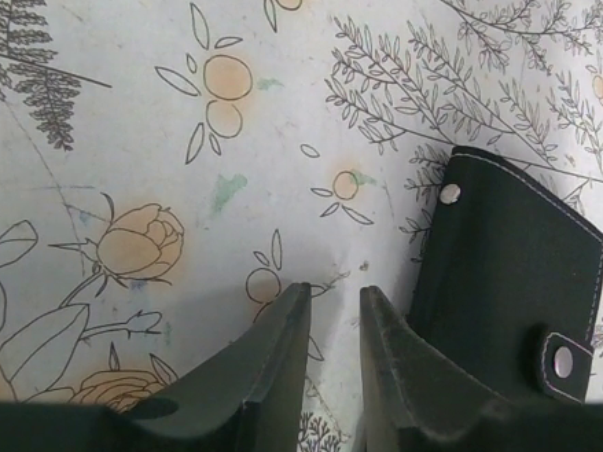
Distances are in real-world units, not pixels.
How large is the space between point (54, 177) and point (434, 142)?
0.109 m

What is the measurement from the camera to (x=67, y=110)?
12.2 centimetres

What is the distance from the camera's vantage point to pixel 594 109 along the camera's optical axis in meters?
0.231

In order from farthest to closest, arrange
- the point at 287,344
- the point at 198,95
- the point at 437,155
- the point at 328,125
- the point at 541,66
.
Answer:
the point at 541,66 > the point at 437,155 > the point at 328,125 > the point at 198,95 > the point at 287,344

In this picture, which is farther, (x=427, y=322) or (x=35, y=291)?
(x=427, y=322)

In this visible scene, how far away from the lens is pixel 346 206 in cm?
16.1

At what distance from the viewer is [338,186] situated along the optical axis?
159 millimetres

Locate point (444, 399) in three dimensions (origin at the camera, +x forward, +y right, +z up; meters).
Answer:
(0.077, 0.019, -0.023)

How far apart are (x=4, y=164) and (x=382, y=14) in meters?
0.107

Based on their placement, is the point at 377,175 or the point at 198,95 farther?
the point at 377,175

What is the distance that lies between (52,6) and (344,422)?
121 millimetres

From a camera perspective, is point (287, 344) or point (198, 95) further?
point (198, 95)

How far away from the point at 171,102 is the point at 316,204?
4.5 cm

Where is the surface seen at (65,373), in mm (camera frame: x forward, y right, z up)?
(122, -47, -29)

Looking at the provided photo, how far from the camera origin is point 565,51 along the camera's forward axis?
0.220 meters

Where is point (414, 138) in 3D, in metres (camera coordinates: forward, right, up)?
(0.175, 0.034, 0.026)

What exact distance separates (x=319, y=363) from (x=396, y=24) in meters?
0.099

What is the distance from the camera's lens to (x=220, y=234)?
140mm

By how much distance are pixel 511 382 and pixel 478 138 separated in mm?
78

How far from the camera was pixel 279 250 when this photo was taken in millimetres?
149

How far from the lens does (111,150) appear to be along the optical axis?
0.127 metres

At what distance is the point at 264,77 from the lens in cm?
14.7

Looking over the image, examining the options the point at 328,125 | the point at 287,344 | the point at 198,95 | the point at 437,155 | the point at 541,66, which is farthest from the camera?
the point at 541,66
